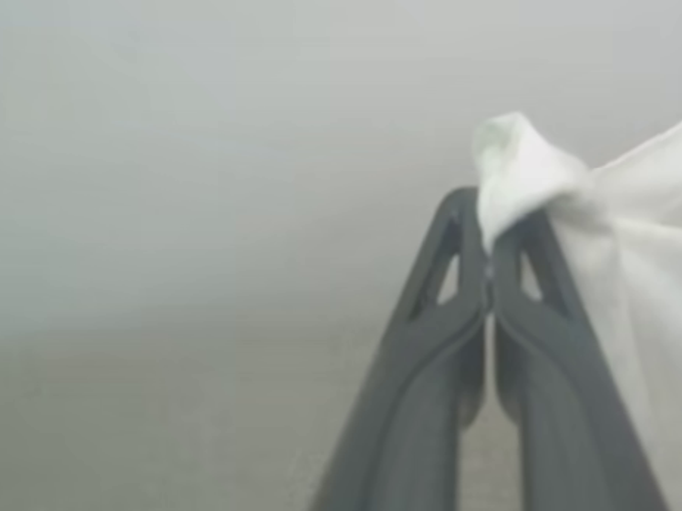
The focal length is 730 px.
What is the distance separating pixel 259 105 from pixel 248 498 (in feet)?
1.029

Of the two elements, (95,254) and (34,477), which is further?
(95,254)

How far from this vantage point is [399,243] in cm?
68.5

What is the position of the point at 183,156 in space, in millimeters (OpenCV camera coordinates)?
(-126, -84, 630)

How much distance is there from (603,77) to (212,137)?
0.344 meters

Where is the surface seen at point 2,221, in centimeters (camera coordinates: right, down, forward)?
(-26.6, -3.1, 65.0)

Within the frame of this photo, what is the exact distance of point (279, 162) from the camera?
25.11 inches

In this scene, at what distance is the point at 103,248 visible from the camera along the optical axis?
0.667 metres

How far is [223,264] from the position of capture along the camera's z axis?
0.682 meters

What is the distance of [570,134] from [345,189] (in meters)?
0.211

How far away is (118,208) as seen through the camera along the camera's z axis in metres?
0.650

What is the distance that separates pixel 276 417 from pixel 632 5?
44.3 centimetres

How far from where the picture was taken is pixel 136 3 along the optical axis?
0.566 metres

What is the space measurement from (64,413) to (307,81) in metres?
0.291

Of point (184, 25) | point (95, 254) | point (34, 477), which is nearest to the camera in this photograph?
point (34, 477)

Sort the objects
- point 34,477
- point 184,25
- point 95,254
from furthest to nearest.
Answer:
point 95,254 > point 184,25 > point 34,477

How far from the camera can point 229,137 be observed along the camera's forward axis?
24.55 inches

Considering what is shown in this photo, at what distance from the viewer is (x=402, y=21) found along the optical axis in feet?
1.906

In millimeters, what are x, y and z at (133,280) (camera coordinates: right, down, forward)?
(-174, 17, 685)

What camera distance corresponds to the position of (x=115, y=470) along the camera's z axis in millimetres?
455

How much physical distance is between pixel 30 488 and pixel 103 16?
0.327 m
